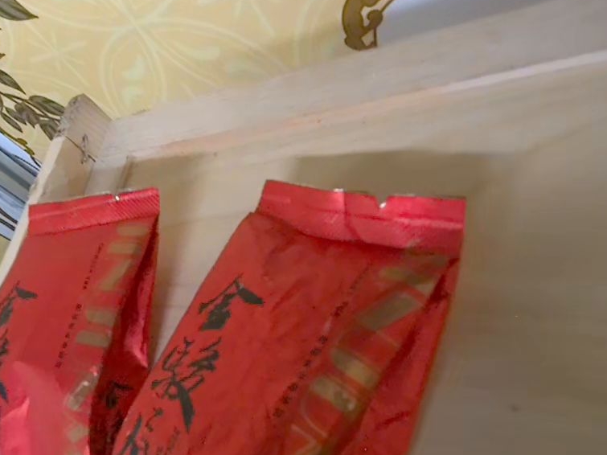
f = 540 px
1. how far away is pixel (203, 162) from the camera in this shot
About 18.2 cm.
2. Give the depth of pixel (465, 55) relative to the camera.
That's 15.5 cm.
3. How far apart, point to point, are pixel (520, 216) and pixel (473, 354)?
Just about 3.1 cm.
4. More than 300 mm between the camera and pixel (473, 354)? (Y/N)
N
